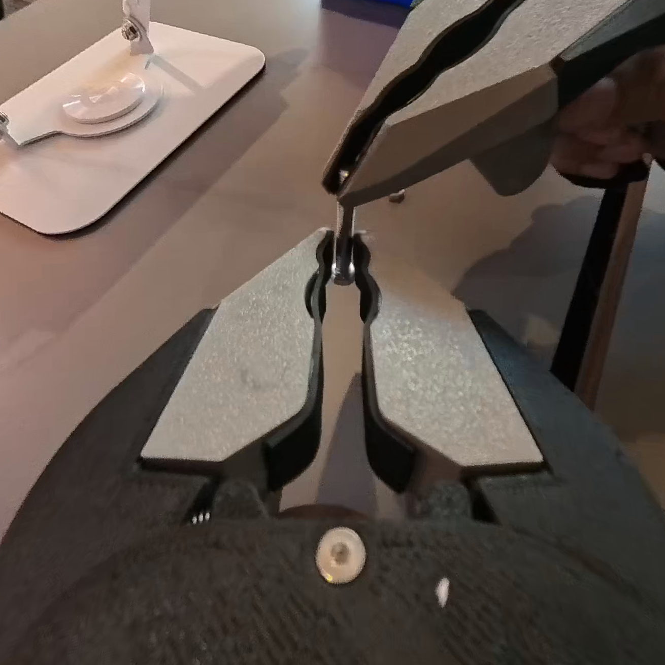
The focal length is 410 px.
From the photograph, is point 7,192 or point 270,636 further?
point 7,192

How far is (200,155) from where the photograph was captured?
0.273m

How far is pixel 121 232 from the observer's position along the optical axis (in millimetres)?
249

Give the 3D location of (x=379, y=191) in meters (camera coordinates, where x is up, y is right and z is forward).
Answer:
(0.043, 0.014, 0.116)

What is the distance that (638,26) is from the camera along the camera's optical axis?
8.0 cm

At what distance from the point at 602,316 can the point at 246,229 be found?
7.82 inches

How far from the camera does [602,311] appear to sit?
201mm

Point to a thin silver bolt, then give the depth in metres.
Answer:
[340, 224], 0.133 metres

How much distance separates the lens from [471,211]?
0.763 feet

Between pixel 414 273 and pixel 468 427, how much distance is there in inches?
1.83

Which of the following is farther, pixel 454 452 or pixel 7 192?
pixel 7 192

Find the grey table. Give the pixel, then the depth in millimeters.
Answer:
(200, 5), 368 millimeters

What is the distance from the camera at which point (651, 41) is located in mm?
84

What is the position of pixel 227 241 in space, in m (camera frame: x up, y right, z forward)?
(0.057, -0.063, 0.240)

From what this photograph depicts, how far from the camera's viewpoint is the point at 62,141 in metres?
0.286

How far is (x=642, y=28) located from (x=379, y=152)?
66 millimetres

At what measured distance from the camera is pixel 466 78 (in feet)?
0.322

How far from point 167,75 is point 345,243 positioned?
29.3 cm
